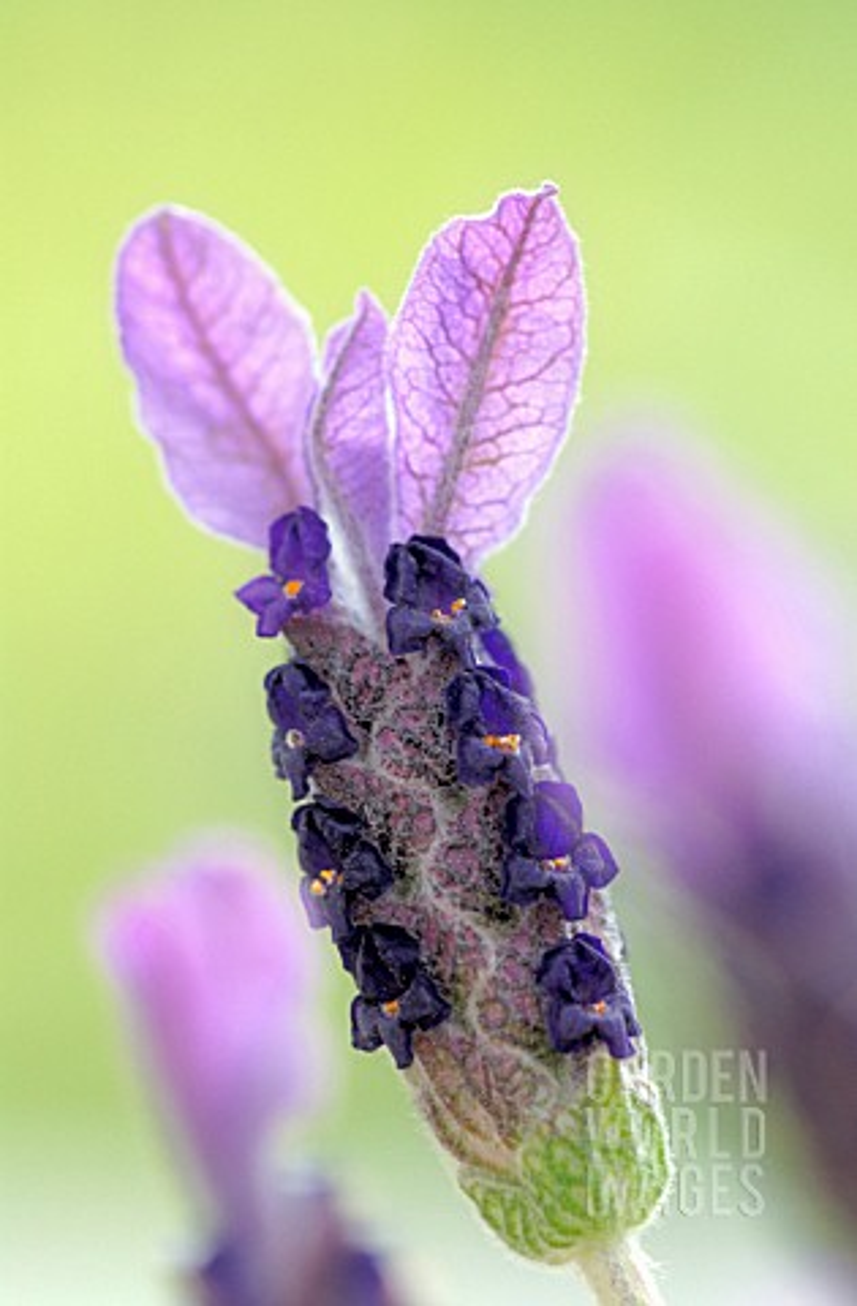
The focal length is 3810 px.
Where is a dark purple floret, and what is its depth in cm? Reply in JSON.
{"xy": [335, 869], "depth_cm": 16.2}
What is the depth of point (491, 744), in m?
0.160
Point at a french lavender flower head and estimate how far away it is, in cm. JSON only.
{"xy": [420, 684], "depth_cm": 16.5}
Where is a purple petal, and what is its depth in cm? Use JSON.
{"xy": [219, 1005], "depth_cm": 18.3}
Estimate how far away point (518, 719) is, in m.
0.163
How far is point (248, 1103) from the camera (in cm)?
18.4
